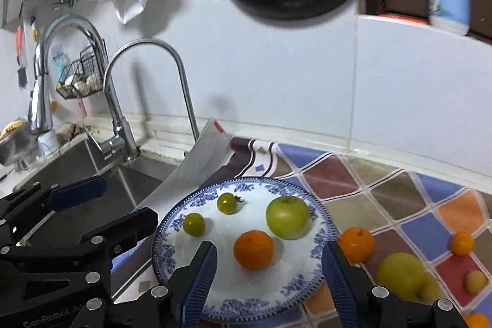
If the yellow-green apple at pixel (401, 275) were nudged slightly to the right in the image, would the gap between it and the green apple at pixel (288, 217) in the photo shrink?
A. yes
B. no
Answer: B.
If the image were rotated 90 degrees counterclockwise, would the yellow-green apple at pixel (401, 275) be below or above the green apple at pixel (288, 217)?
A. below
B. above
Answer: B.
Suppose you tipped the photo onto its side so its top edge faced right. Which of the yellow-green apple at pixel (401, 275) or the green apple at pixel (288, 217) would sit nearer the right edge?
A. the yellow-green apple
B. the green apple
Answer: B.
